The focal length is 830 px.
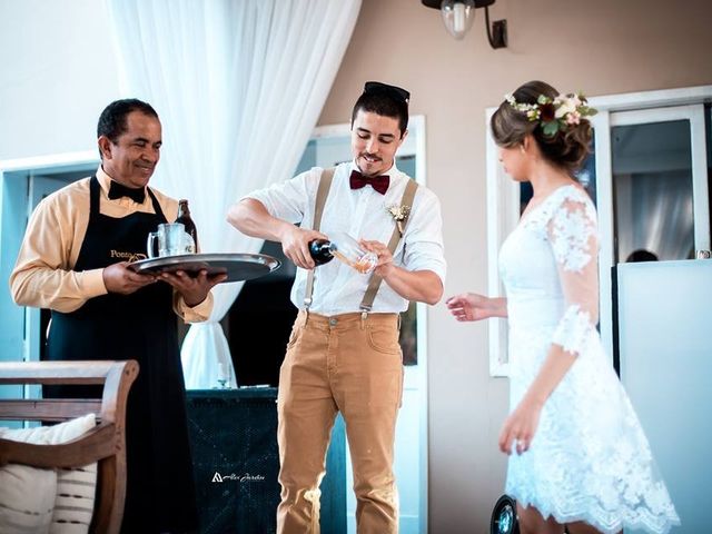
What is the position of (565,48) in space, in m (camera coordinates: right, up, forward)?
(0.98, 1.02, 3.90)

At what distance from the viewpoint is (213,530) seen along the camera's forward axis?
136 inches

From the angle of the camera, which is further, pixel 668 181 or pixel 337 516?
pixel 668 181

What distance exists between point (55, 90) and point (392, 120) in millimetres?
3170

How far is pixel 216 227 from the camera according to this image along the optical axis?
4215 millimetres

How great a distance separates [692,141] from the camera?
3775 millimetres

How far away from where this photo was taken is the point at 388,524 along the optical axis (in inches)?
97.0

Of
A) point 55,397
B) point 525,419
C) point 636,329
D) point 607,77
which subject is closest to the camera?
point 525,419

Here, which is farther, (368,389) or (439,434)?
(439,434)

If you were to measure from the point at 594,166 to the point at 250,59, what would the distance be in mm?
1813

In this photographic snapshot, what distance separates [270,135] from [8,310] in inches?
87.4

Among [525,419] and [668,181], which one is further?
[668,181]

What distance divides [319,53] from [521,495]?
9.07ft

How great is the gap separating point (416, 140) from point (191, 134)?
3.82 feet

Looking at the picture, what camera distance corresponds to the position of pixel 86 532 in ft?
6.31

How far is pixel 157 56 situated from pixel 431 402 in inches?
89.6

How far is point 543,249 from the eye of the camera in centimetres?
197

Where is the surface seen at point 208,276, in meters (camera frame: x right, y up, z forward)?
(-0.46, -0.03, 2.58)

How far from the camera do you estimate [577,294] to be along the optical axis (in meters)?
1.88

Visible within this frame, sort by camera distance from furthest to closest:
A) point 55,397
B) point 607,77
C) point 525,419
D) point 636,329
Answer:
point 607,77 > point 636,329 > point 55,397 > point 525,419

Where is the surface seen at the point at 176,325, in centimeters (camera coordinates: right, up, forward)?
(-57, -19, 266)

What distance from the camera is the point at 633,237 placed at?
4.98m

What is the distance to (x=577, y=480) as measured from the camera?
189cm
